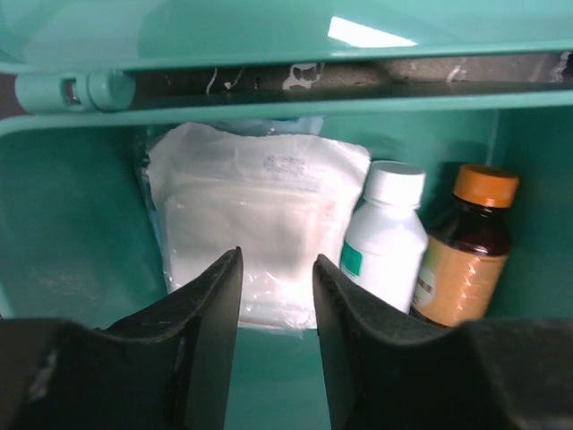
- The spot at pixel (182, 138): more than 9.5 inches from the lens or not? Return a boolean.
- false
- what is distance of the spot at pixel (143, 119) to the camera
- 3.1 inches
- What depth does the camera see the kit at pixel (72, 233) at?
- 4.9 inches
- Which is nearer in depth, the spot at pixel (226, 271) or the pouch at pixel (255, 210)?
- the spot at pixel (226, 271)
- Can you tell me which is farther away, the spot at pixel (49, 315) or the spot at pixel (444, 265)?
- the spot at pixel (444, 265)
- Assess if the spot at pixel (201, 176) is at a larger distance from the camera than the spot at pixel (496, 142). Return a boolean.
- false
